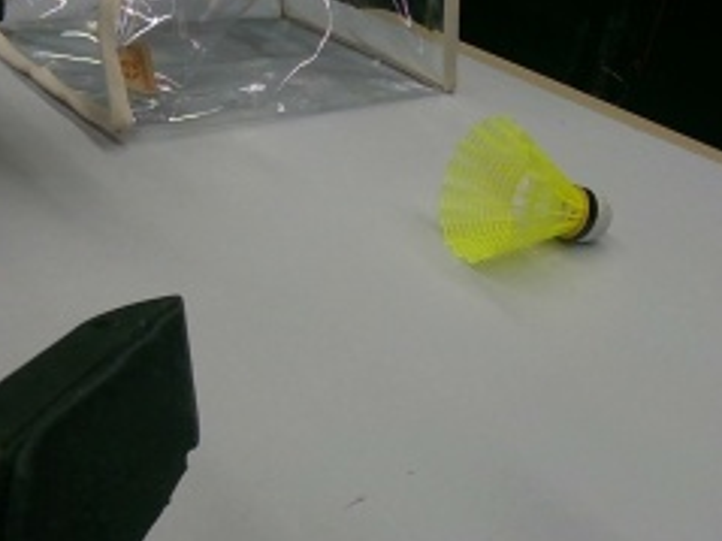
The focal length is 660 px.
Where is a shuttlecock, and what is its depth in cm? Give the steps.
Position in the image: (512, 197)
Edge pixels: (455, 256), (549, 157)
Apparent size = √((549 − 455)² + (256 − 157)²) = 137 px
Real size ≈ 6.0 cm
Depth = focal length × real size ÷ apparent size = 660 × 6.0 ÷ 137 = 28.9 cm
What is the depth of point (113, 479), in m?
0.067
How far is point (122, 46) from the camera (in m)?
0.356
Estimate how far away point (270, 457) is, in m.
0.191
